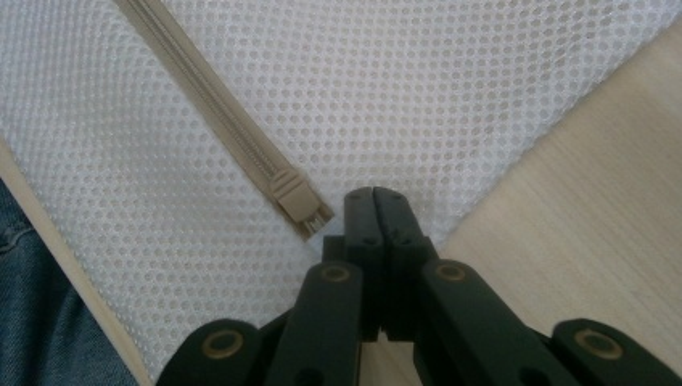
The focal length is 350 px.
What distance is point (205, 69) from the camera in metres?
0.119

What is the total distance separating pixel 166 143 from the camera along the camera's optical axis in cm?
11.6

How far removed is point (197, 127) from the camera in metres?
0.115

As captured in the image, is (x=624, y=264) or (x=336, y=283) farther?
(x=624, y=264)

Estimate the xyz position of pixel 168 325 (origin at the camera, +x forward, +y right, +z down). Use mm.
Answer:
(97, -48, 37)

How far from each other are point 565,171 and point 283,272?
92mm

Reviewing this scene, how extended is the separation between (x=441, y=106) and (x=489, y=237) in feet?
0.149

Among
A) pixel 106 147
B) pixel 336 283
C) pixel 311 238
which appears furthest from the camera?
pixel 106 147

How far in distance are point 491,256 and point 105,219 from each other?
116 millimetres

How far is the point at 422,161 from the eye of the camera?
0.114m

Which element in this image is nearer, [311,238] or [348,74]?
[311,238]

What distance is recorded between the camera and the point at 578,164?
109mm

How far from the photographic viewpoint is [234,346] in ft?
0.182

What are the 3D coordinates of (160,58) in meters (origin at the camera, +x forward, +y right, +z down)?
(0.119, -0.062, -0.046)

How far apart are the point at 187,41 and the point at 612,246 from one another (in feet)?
0.504

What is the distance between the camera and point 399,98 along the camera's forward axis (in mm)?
118

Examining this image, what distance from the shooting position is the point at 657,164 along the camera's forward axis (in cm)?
10.7

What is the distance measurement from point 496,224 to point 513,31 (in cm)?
6.3

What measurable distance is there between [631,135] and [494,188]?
4.5 centimetres

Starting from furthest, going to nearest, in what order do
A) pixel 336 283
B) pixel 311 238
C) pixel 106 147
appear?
1. pixel 106 147
2. pixel 311 238
3. pixel 336 283

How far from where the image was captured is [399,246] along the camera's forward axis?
7.1 cm

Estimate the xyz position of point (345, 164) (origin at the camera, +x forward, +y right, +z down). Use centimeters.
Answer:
(9.6, 0.1, -0.8)

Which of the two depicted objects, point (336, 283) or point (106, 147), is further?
point (106, 147)
